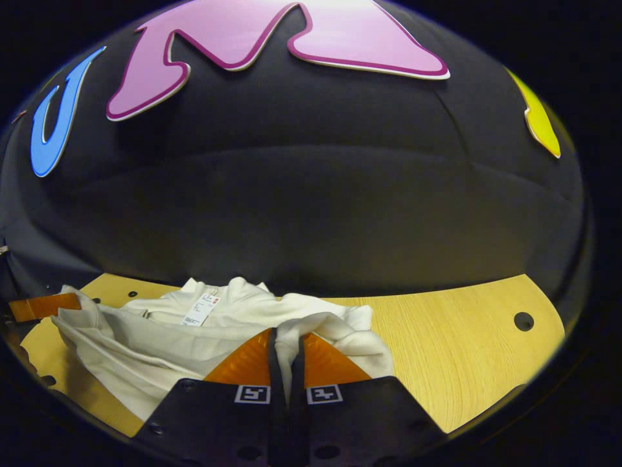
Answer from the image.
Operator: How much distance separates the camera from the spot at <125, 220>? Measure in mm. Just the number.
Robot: 230
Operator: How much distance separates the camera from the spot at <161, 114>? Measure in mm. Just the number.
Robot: 137
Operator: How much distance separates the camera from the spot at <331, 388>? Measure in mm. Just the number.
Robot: 57
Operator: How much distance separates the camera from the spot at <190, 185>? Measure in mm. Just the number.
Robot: 199
